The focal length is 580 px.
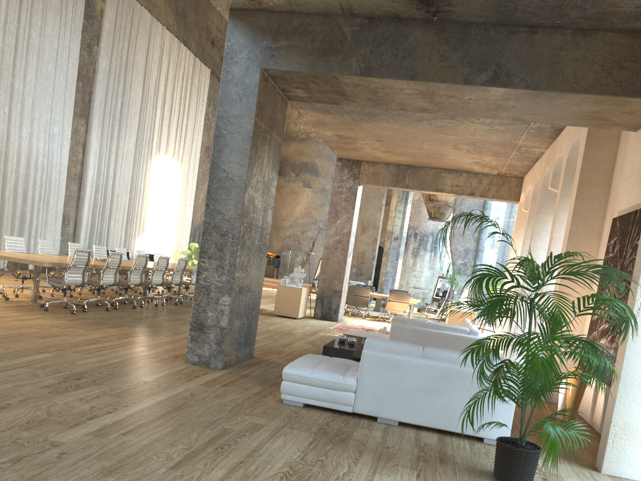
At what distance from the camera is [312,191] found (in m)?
28.0

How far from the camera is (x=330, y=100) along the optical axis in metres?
7.23

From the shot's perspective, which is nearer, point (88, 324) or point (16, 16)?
point (88, 324)

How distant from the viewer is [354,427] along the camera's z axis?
4692 mm

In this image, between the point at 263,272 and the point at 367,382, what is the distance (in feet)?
9.00

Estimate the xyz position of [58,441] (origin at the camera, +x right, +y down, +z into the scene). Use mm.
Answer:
(-1620, 1230, 3433)

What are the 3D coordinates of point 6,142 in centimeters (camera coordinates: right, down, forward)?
(-759, -233, 1439)

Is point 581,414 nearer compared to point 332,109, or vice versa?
point 581,414

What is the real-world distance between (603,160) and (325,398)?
4.74m

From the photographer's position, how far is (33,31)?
15.0m

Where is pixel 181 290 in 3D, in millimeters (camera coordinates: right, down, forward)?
(-3609, 1295, 14921)

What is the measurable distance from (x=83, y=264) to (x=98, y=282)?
0.95 meters

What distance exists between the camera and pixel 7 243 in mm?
10132

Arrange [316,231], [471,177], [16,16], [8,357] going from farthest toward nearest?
[316,231] > [16,16] > [471,177] > [8,357]

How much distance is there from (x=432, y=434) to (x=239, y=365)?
2687 millimetres

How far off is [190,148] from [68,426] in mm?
21368

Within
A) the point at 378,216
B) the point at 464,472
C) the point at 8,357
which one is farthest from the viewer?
the point at 378,216

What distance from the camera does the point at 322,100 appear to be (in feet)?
23.9

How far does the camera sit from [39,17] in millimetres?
15195

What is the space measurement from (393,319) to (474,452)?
396 centimetres

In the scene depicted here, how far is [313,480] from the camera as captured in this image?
3.38 meters

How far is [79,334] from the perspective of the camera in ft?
23.7
